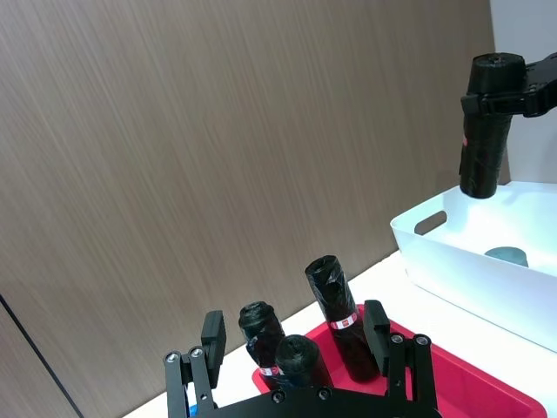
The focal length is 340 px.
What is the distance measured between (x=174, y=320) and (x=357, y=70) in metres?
0.523

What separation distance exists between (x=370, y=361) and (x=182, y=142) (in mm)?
389

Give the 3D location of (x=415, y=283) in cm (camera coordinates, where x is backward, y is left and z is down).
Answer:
(-57.9, -22.9, 13.4)

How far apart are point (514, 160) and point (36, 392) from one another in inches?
40.08

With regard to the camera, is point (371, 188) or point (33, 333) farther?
point (371, 188)

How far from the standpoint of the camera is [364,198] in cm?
65.6

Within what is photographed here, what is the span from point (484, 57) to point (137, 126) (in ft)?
1.401

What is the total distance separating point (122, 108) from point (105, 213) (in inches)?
5.71

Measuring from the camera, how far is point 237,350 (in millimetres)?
576

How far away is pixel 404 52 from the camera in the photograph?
65.2 centimetres

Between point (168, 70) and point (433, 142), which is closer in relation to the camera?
point (168, 70)

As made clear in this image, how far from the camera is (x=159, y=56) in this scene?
47.3 centimetres

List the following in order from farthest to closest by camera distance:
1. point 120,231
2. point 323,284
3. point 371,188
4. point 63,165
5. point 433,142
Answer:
point 433,142
point 371,188
point 120,231
point 63,165
point 323,284

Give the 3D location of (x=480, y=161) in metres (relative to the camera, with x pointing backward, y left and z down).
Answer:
(-0.377, -0.222, -0.048)

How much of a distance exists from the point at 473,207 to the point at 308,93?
36.4cm

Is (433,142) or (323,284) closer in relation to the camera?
(323,284)

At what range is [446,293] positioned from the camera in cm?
51.4

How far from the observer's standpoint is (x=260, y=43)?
53.2cm

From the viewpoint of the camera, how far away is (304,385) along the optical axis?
27.9cm

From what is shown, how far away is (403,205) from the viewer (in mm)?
701

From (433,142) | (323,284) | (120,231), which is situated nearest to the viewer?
(323,284)

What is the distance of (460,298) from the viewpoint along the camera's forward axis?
48.9cm

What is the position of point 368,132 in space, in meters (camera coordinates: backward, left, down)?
(-0.641, -0.165, -0.134)
